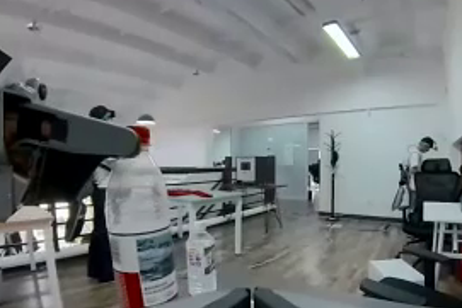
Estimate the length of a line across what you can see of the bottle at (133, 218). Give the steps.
Physical size ≈ 5.7 cm
Edges: (108, 222), (169, 213)
Apparent size = sqrt((169 - 108)^2 + (222 - 213)^2) = 62 px
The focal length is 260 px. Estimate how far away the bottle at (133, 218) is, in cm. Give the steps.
Depth = focal length * physical size / apparent size = 260 * 5.7 / 62 = 23.9 cm
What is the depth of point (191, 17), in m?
3.975
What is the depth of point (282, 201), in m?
5.443
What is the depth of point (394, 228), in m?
3.941
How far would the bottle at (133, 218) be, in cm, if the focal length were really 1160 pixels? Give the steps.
Depth = focal length * physical size / apparent size = 1160 * 5.7 / 62 = 106.6 cm
